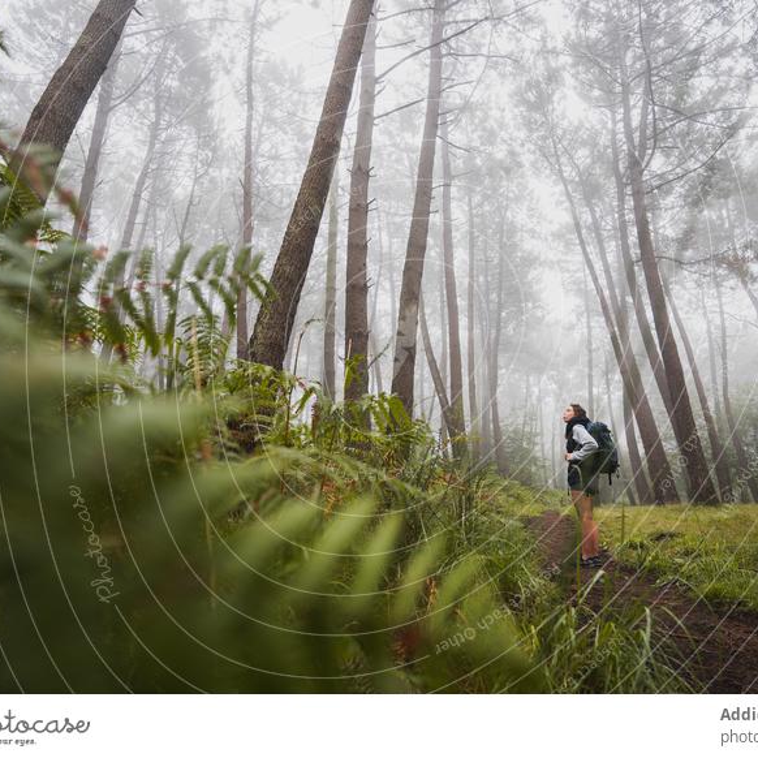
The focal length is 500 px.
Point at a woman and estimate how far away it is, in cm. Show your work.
Location: (582, 479)
Edge pixels: (575, 403), (591, 565)
Size in the image = sqrt((591 - 575)^2 + (565 - 403)^2) = 163 px
Actual size: about 158.9 cm
Distance from the camera = focal length * actual size / size in the image = 500 * 158.9 / 163 = 487.4 cm
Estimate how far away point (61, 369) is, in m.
1.491
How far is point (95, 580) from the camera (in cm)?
145.2
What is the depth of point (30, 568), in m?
1.414
